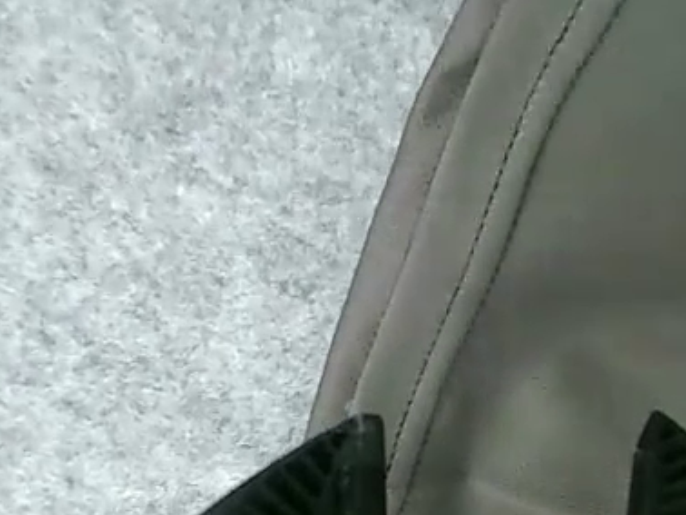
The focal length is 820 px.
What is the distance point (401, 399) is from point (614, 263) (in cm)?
4.9

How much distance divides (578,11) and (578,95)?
0.013 meters

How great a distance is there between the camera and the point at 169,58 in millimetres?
161

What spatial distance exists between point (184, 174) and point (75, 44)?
30 mm

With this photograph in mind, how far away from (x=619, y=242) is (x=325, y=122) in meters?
0.060

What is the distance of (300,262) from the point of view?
174 millimetres

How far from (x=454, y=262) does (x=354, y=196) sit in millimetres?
28

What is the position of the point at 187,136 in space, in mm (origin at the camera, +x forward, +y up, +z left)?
(166, 24, 30)

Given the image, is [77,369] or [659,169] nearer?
[659,169]

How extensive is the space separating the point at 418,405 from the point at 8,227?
9.2 centimetres

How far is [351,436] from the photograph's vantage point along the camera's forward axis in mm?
123

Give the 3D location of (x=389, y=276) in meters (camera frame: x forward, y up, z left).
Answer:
(0.158, -0.004, -0.009)

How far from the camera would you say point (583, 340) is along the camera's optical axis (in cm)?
15.7

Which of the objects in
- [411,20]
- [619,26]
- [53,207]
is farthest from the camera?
[53,207]

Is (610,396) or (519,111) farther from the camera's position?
(610,396)

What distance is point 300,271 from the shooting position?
6.86 inches

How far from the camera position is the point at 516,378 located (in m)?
0.161

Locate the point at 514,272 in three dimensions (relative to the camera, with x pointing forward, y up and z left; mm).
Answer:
(151, -3, -32)

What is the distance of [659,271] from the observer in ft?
0.490

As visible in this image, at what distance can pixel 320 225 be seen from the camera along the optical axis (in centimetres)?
17.0

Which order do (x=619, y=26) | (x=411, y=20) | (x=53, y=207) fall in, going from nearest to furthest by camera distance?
(x=619, y=26)
(x=411, y=20)
(x=53, y=207)

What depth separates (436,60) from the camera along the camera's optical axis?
0.491ft

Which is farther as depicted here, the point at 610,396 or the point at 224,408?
the point at 224,408
